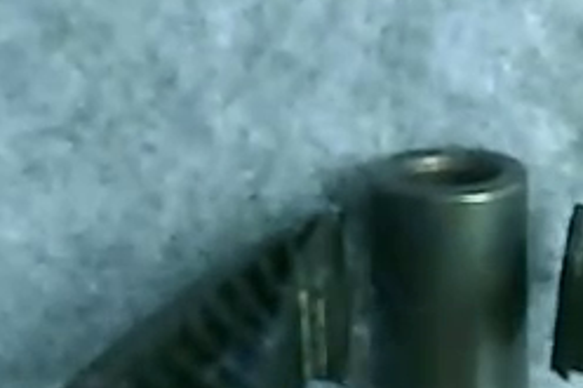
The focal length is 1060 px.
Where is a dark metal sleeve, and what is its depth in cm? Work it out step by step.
Position in the image: (447, 210)
Endpoints: (375, 317), (526, 315)
Apparent span = sqrt((526 - 375)^2 + (317 - 315)^2) = 151 px
True span ≈ 1.6 cm
Distance = focal length * true span / apparent span = 1060 * 1.6 / 151 = 11.2 cm
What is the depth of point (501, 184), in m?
0.11
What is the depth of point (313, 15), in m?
0.12
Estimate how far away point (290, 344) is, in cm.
10.7
